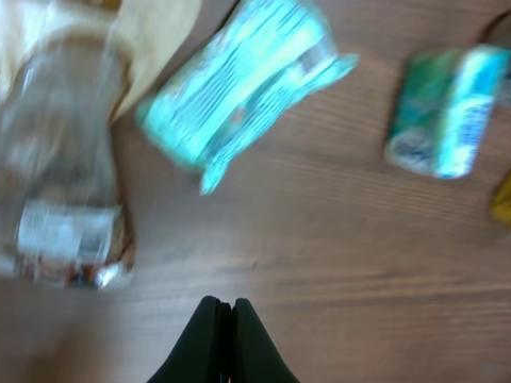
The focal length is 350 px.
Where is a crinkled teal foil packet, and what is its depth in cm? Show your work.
Location: (270, 60)
Edge pixels: (208, 44), (275, 121)
Size in pixels = √((275 − 208)² + (121 − 44)²) = 102 px
Physical size ≈ 5.9 cm
Distance = focal length × physical size / size in pixels = 350 × 5.9 / 102 = 20.2 cm
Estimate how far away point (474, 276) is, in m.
0.305
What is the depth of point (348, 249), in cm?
27.9
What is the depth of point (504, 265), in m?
0.306
